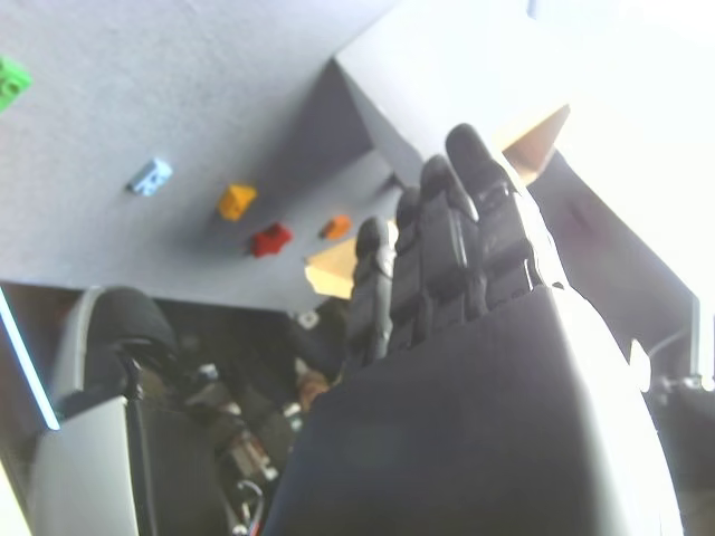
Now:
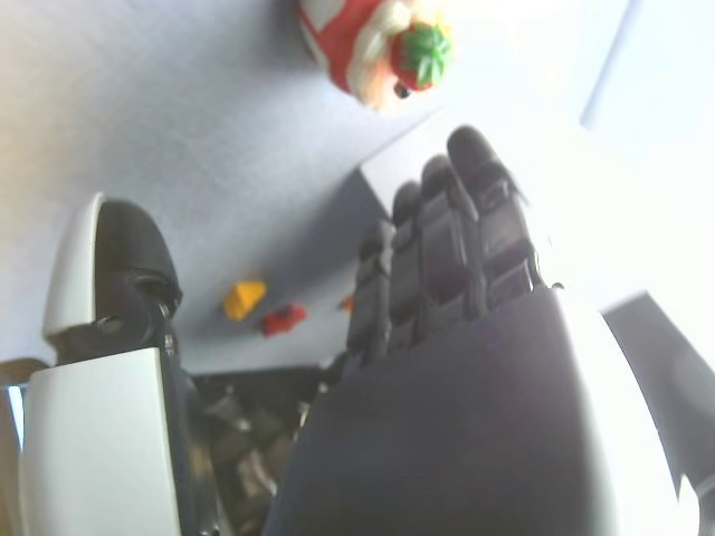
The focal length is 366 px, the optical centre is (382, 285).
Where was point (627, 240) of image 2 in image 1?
[557, 87]
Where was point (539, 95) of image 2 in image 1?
out of view
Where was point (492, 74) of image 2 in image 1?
out of view
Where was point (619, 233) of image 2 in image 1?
[551, 83]
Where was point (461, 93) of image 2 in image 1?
out of view
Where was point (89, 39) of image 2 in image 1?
out of view
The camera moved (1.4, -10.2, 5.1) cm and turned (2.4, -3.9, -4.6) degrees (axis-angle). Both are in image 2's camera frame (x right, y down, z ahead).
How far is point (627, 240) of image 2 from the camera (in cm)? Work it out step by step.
Match in image 1: (557, 87)
Lens distortion: small
Corrected for the turn = (557, 87) rotated by (-2.4, 3.9, 4.6) degrees = (600, 115)
Disparity in y = 115 - 240 = -125 px
Pixels from centre = 115 - 285 = -170 px
Depth = (focal length * move down - pixels from centre * move ahead) / disparity = (366 * (-10.2) - (-170) * 5.1) / (-125) = (-3733.2 - (-867)) / (-125) = -2866.2 / (-125) = 22.9 cm
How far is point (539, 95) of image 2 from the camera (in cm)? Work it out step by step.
Match in image 1: out of view, so can't triangulate
Depth by eye ~ 26.3 cm
